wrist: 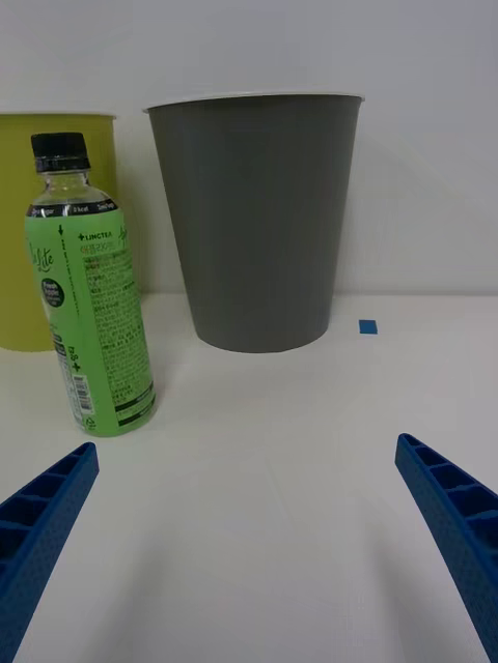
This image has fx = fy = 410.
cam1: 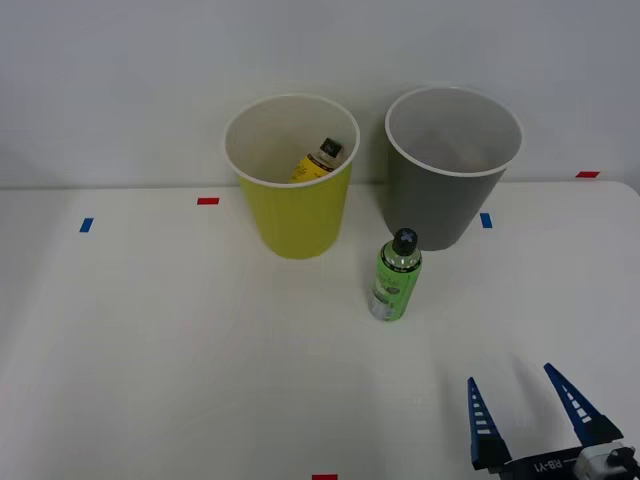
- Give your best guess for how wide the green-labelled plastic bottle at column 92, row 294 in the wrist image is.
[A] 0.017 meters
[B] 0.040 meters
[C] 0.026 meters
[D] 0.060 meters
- D
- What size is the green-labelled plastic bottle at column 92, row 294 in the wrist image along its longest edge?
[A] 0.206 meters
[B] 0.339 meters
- A
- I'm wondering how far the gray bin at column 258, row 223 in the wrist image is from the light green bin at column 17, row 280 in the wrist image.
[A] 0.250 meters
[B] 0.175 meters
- A
